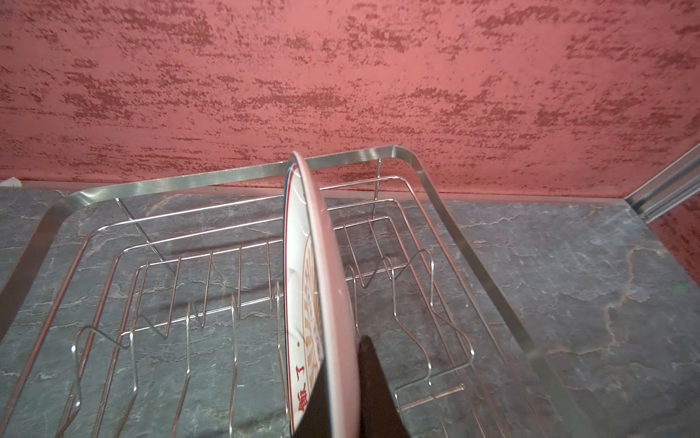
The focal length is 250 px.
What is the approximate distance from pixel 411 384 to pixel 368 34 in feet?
0.996

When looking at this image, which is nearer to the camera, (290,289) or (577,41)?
(290,289)

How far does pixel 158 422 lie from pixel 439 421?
23.6 cm

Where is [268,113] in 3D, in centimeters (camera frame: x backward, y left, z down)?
(-28.7, 9.1, -10.8)

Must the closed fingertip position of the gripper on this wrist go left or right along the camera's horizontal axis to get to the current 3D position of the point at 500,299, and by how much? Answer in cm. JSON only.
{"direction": "right", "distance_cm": 10.4}

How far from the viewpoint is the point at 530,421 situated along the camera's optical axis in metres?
0.214

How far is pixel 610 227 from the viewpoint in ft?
1.125

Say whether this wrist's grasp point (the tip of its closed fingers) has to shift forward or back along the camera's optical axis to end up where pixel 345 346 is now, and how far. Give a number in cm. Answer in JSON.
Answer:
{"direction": "back", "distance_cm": 2.8}

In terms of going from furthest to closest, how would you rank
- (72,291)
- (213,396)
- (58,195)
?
(58,195) > (72,291) > (213,396)

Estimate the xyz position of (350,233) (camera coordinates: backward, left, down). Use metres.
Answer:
(-0.319, -0.006, 0.025)

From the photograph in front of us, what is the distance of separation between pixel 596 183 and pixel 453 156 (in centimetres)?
25.2

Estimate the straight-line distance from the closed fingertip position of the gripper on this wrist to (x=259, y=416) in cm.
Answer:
17.4

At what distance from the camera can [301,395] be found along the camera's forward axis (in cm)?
17.0

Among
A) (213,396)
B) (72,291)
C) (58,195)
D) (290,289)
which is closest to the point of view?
(290,289)

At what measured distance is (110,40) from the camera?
0.757 feet

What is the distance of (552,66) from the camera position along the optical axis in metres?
0.251

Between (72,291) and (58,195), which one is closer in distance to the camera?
(72,291)

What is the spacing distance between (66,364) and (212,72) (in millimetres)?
291

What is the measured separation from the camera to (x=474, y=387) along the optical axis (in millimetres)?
227

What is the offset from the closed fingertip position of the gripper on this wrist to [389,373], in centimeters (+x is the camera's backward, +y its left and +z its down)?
(-13.6, -4.2, 9.0)

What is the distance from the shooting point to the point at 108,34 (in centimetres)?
22.7

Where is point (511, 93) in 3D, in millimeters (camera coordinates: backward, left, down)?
(-270, -183, -123)

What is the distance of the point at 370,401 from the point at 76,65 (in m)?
0.382

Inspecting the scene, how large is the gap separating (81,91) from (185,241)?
185 millimetres

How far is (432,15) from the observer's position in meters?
0.216

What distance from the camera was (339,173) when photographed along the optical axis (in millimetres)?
363
